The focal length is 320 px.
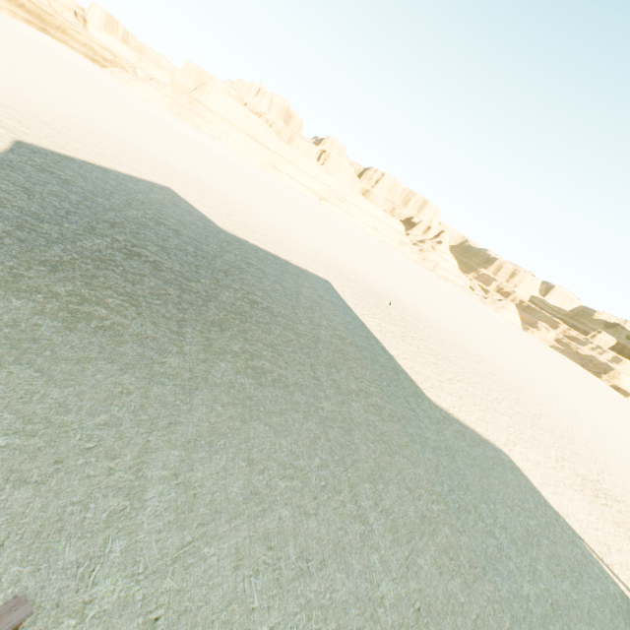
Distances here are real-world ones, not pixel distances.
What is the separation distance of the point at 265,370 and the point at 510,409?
14.7 metres

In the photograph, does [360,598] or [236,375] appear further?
[236,375]

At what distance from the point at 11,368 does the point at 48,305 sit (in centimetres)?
173

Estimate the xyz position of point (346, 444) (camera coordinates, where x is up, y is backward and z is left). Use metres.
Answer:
(-2.86, -6.95, -0.71)

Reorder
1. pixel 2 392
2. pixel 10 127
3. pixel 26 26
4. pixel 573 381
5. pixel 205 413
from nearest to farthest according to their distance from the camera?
pixel 2 392, pixel 205 413, pixel 10 127, pixel 573 381, pixel 26 26

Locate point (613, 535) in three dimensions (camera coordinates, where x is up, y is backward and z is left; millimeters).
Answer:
(-7154, -10242, -9714)

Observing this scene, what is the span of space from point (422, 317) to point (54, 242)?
23.2 meters

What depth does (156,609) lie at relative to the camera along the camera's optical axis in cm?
318

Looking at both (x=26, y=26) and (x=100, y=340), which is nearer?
(x=100, y=340)

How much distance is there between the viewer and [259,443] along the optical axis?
5.68 metres

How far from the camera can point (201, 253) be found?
38.7 ft

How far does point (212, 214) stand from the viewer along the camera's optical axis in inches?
689

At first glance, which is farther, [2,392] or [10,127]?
[10,127]

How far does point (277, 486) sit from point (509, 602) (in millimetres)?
4755

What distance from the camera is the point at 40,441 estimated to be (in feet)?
12.8

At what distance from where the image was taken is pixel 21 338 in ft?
16.2

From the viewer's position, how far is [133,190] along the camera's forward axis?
45.2ft

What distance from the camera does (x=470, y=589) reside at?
544 centimetres

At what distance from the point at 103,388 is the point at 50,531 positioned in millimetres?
2097

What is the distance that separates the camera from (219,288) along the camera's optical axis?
397 inches

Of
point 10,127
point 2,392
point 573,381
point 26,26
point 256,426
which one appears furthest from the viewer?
point 26,26

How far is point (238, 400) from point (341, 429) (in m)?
2.52

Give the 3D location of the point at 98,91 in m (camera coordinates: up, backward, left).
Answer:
(27.04, -38.03, 26.09)
